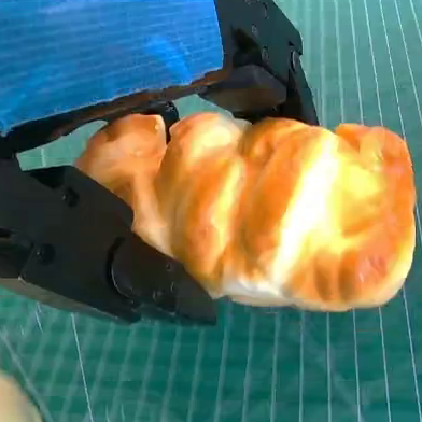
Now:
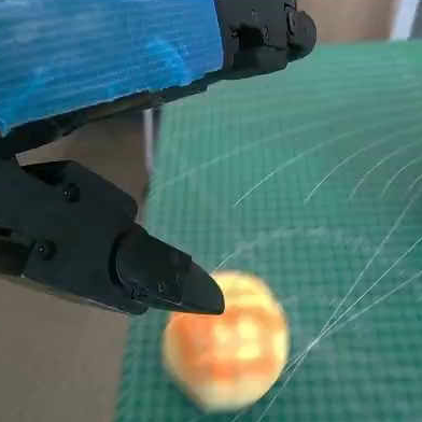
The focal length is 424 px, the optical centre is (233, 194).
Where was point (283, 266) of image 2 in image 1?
[133, 345]
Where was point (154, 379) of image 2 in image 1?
out of view
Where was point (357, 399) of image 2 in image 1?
out of view
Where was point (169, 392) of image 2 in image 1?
out of view
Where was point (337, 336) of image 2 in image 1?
out of view
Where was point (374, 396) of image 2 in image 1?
out of view
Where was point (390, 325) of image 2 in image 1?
out of view
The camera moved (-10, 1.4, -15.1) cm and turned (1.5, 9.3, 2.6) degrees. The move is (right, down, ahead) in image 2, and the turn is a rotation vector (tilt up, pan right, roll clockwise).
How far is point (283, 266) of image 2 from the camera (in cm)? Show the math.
Same point in image 1: (133, 345)
Lens distortion: small
Without the rotation = (133, 345) rotated by (-1.5, -9.3, -2.6) degrees = (63, 372)
Parallax in x = 63 - 283 = -220 px
Pixels from centre = 63 - 233 = -170 px
Depth = (focal length × move right - pixels from centre × move ahead) / parallax = (424 × (-10) - (-170) × (-15.1)) / (-220) = (-4240 - 2567) / (-220) = -6807 / (-220) = 30.9 cm
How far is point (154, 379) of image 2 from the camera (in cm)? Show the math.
Same point in image 1: out of view, so can't triangulate
Estimated depth ≈ 25.7 cm
